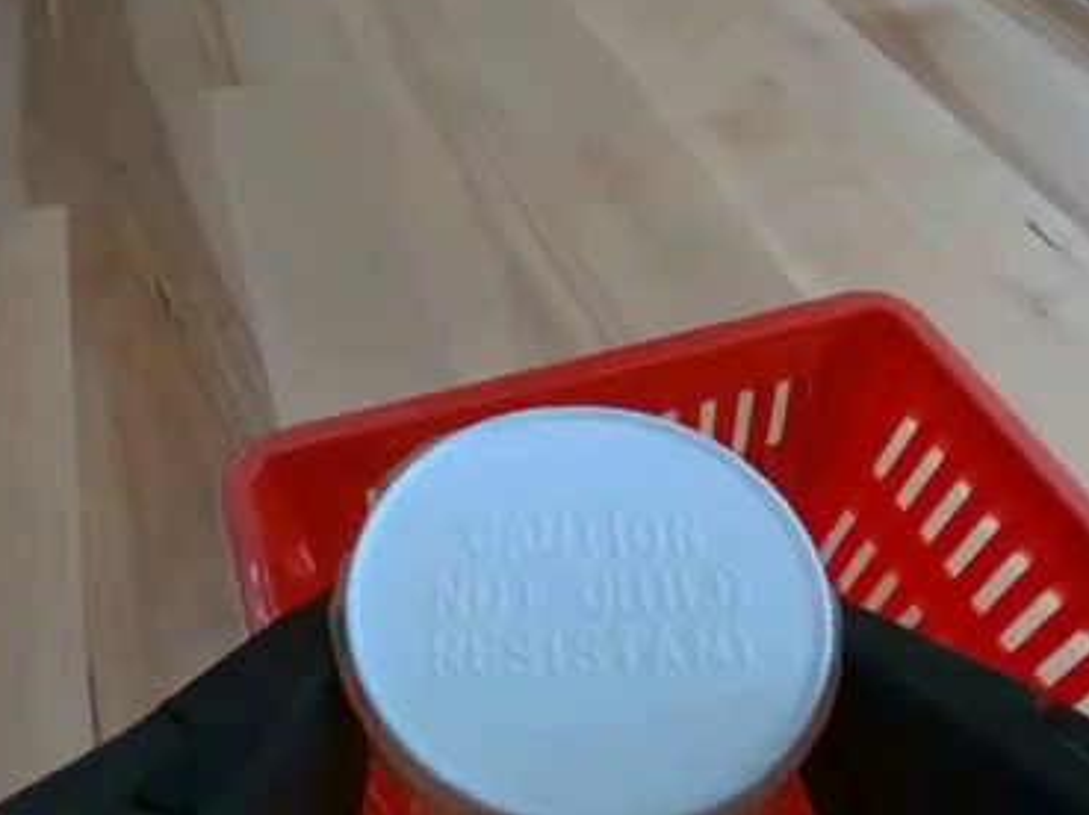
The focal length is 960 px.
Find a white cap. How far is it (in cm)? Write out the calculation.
Pixel: (588, 627)
Endpoints: (385, 496), (790, 766)
Apparent size = √((790 - 385)² + (766 - 496)²) = 487 px
Real size ≈ 4.5 cm
Depth = focal length × real size / apparent size = 960 × 4.5 / 487 = 8.9 cm
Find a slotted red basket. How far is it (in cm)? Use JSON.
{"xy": [969, 541], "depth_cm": 14.5}
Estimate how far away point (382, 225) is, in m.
0.262
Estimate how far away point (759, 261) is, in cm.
25.3
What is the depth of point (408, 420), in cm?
14.1
